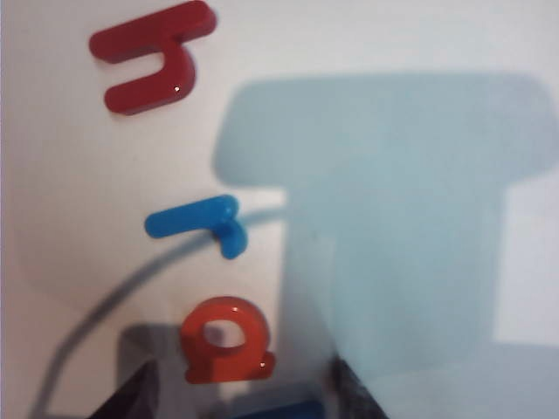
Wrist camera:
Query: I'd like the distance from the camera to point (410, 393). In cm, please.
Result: 10.1cm
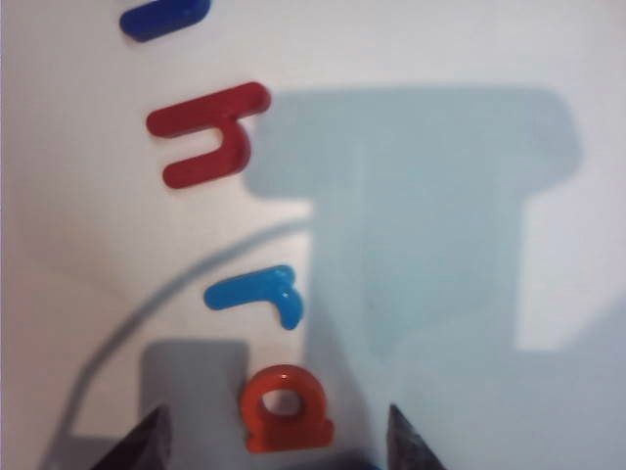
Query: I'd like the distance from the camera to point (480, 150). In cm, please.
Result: 11.3cm
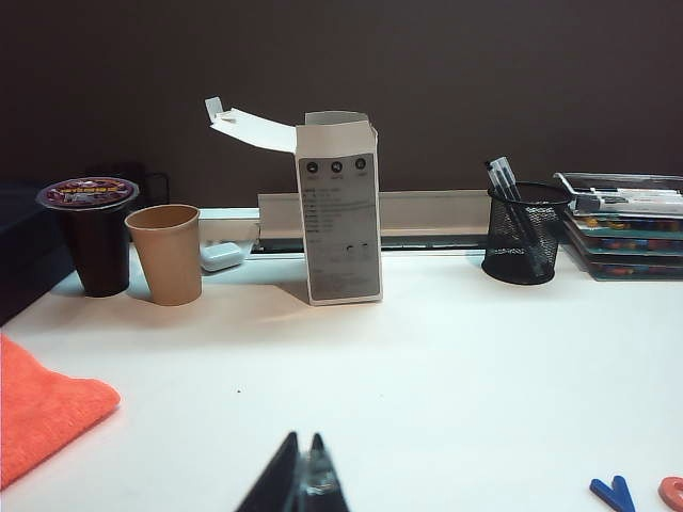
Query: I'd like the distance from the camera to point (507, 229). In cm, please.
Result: 55.8cm
